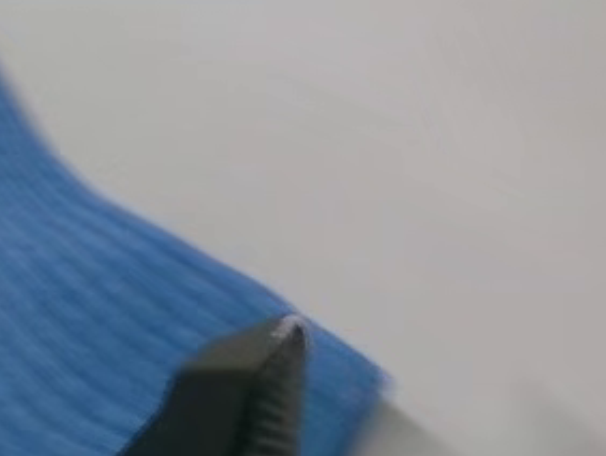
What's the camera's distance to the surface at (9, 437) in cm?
The surface at (9, 437) sits about 12.4 centimetres away.
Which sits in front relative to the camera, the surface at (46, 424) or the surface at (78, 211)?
It's the surface at (46, 424).
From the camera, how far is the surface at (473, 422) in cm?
I'd say 13.3 centimetres.
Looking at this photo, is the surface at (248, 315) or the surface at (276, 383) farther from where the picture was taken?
It would be the surface at (248, 315).
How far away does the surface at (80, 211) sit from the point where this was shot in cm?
Depth: 14.8 centimetres.
